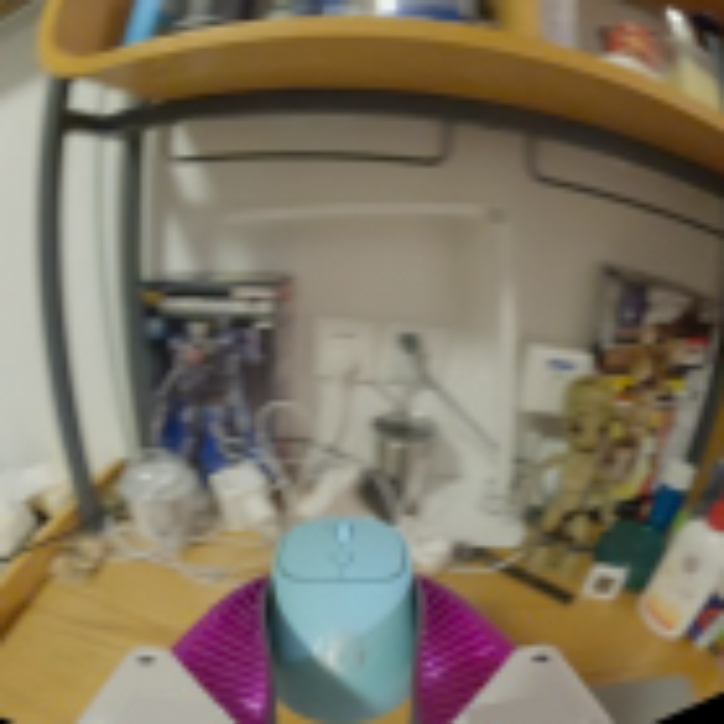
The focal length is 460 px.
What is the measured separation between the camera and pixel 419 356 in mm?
609

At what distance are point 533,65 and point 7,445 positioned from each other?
1103 millimetres

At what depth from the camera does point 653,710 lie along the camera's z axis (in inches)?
10.72

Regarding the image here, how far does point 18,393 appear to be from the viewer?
2.346ft

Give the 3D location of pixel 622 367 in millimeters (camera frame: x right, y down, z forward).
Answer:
(339, -1, 523)

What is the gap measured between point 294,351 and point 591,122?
483 mm

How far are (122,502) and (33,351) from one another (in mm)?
387

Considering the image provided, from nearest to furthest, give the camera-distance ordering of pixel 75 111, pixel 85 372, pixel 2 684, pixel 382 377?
pixel 2 684, pixel 75 111, pixel 382 377, pixel 85 372

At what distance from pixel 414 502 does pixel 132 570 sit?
37.5cm

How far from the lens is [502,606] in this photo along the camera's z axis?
1.469ft

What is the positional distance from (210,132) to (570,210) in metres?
0.493

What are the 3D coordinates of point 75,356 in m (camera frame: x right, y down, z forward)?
(-0.492, -0.020, 0.677)

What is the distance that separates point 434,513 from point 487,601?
0.156 metres

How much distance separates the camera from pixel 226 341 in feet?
1.811

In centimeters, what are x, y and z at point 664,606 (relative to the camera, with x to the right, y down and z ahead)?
(35.5, 26.6, 37.5)

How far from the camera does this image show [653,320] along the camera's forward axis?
50.0cm

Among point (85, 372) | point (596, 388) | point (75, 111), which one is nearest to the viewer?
point (75, 111)

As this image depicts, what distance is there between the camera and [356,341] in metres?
0.617

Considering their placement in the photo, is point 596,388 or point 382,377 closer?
point 596,388

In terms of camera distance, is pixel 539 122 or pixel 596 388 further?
pixel 596 388

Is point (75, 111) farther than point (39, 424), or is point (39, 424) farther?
point (39, 424)

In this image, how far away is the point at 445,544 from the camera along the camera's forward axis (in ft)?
1.622

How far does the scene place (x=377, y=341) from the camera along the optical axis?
61.5 centimetres
